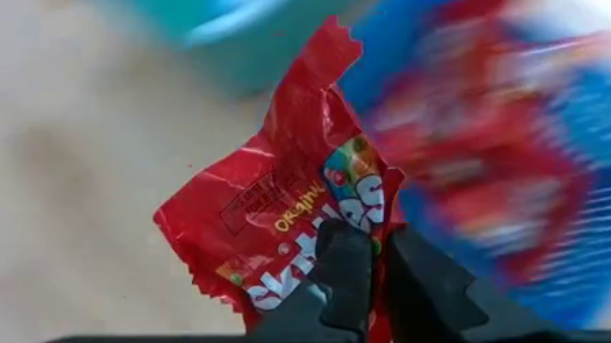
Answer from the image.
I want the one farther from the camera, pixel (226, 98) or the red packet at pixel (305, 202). pixel (226, 98)
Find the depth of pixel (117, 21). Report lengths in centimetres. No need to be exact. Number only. 31
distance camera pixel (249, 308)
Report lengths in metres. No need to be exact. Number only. 0.11
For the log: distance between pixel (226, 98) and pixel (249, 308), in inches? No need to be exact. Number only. 7
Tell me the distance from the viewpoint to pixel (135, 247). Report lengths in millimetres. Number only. 257
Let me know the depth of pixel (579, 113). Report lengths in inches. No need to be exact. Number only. 8
